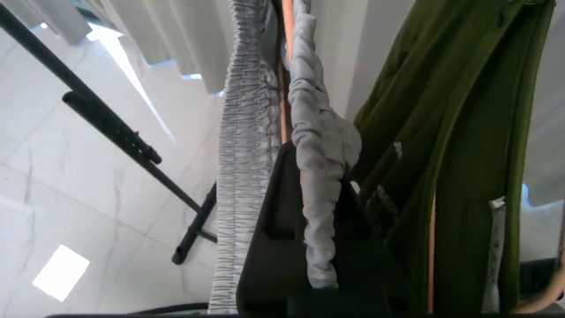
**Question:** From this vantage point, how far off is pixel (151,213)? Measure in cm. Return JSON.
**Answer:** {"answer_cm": 118.0}

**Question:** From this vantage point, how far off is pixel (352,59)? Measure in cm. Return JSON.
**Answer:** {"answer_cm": 93.1}

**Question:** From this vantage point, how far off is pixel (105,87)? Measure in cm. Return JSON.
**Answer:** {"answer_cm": 147.0}

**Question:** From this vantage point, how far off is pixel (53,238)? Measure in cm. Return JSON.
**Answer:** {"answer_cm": 114.9}

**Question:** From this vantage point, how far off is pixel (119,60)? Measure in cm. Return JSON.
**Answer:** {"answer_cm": 153.8}

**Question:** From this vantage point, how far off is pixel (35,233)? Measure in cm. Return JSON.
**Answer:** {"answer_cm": 116.0}

